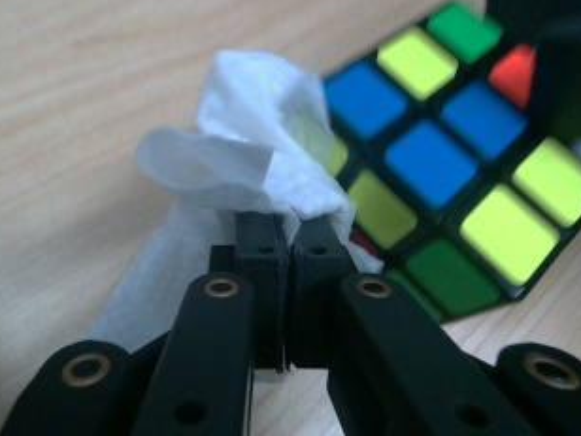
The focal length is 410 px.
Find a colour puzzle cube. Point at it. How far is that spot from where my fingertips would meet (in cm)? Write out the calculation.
Where the fingertips would meet: at (270, 237), depth: about 11.4 cm
Colour puzzle cube: at (476, 195), depth: about 7.8 cm
Ahead = object depth - fingertip depth = 7.8 - 11.4 = -3.6 cm
Right of the fingertips: about 3.6 cm
Down from the fingertips: about -1.0 cm
Straight-line distance = sqrt(ahead^2 + right^2 + down^2) = sqrt((-3.6)^2 + 3.6^2 + (-1.0)^2) = 5.2 cm
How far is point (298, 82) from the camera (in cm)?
8.2
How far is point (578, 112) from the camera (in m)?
0.079
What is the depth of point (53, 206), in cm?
12.6
